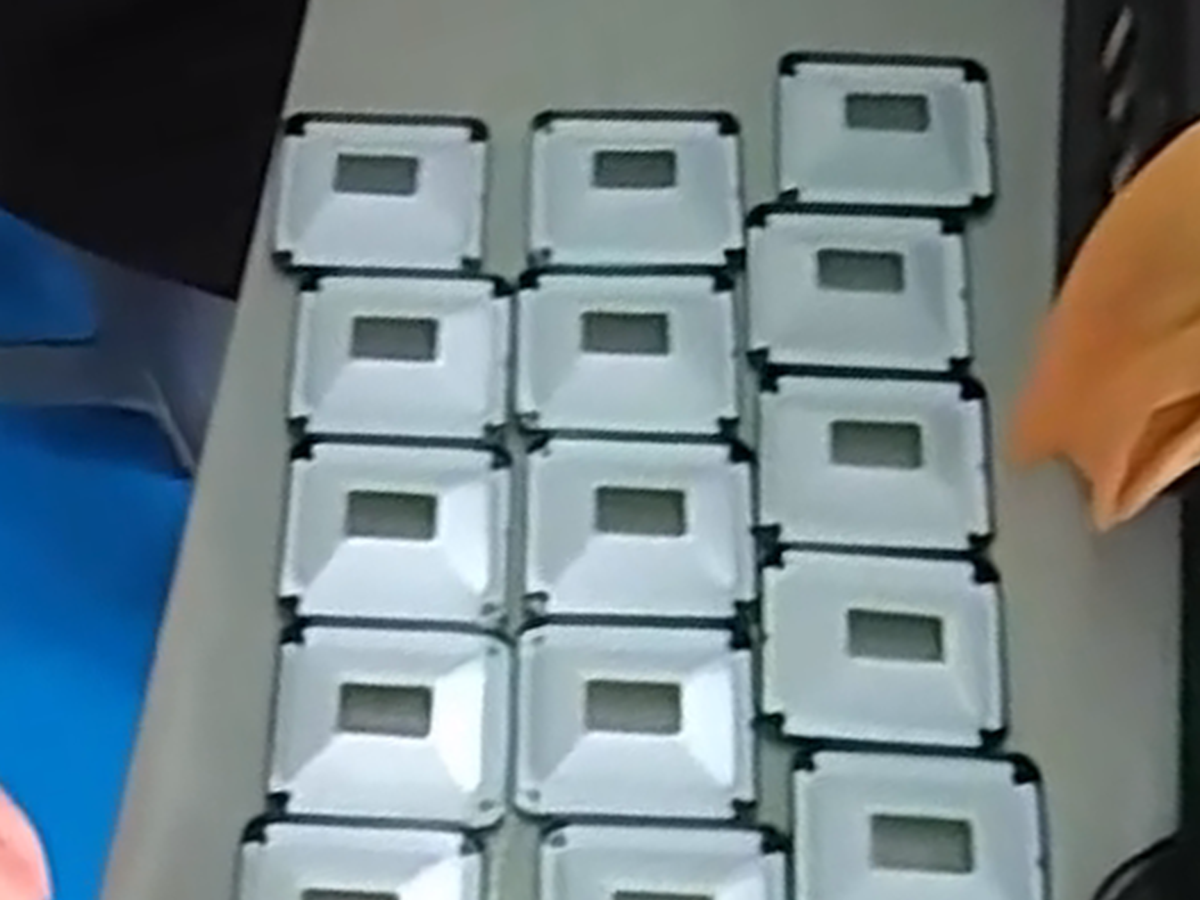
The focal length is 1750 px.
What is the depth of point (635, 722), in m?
0.574
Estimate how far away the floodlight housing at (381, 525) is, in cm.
60.6
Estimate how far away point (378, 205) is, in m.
0.647
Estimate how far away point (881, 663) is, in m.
0.572
